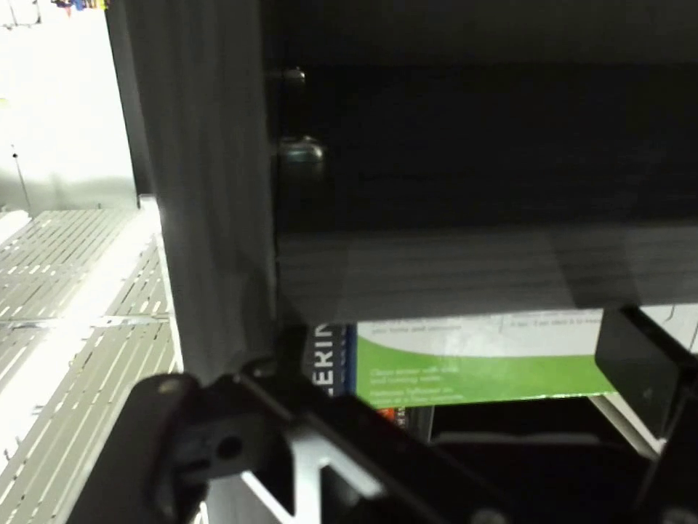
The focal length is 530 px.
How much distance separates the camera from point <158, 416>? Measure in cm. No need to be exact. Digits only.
10

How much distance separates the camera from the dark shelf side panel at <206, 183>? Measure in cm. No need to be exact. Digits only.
12

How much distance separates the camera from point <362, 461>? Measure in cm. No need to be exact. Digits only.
8

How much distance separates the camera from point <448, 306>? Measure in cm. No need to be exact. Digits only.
14

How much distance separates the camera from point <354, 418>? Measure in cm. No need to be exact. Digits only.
9

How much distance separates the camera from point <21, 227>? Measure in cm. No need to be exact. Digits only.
582

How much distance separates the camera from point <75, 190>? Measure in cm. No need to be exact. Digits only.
611

